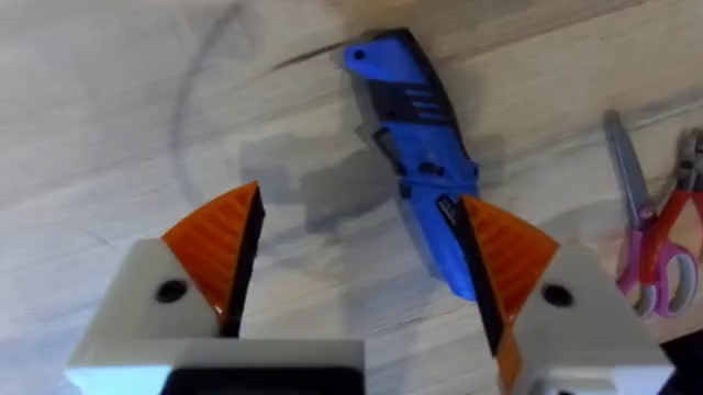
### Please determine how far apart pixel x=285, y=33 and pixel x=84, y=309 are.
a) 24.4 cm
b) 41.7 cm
a

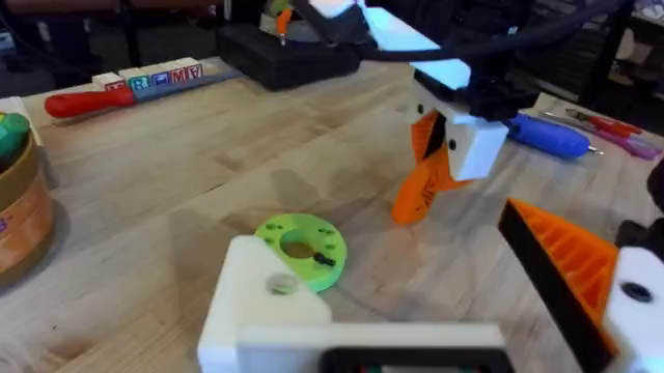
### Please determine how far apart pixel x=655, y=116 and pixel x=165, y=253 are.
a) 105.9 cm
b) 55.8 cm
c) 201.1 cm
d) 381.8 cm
c

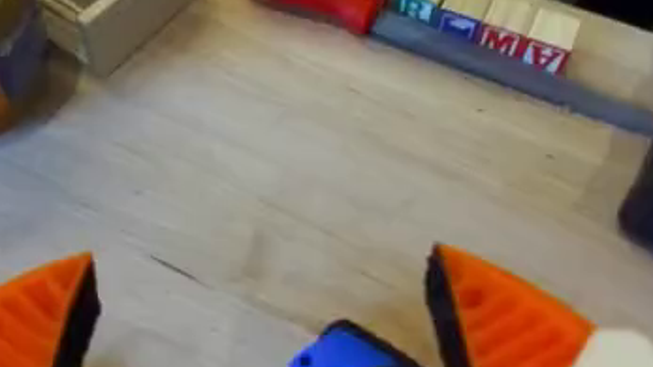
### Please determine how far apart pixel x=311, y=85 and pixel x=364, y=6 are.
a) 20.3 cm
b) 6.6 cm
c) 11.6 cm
b

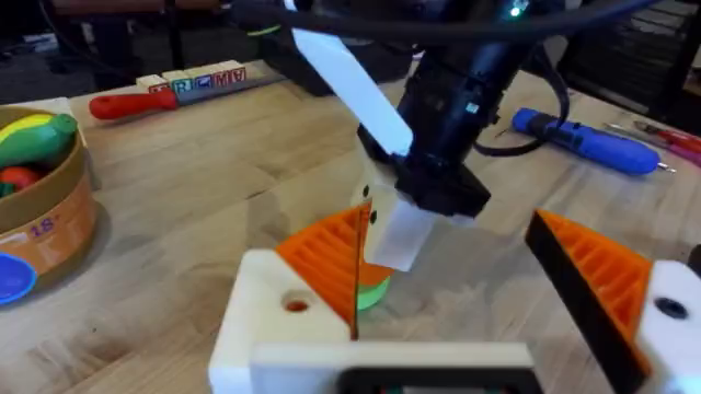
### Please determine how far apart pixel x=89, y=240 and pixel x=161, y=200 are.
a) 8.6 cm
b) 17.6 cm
a

